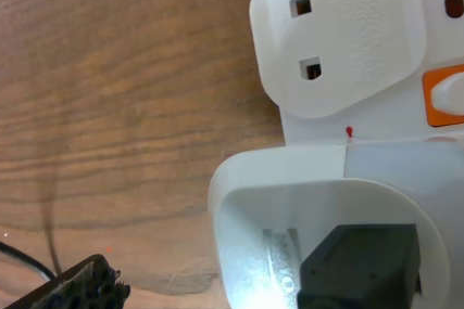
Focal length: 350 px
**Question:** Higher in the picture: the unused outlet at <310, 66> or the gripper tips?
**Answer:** The unused outlet at <310, 66>.

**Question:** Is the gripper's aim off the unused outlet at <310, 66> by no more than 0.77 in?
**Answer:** Nope.

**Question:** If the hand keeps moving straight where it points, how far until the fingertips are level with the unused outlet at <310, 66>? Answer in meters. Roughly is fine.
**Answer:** 0.04

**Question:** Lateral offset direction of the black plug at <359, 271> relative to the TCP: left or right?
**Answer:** right

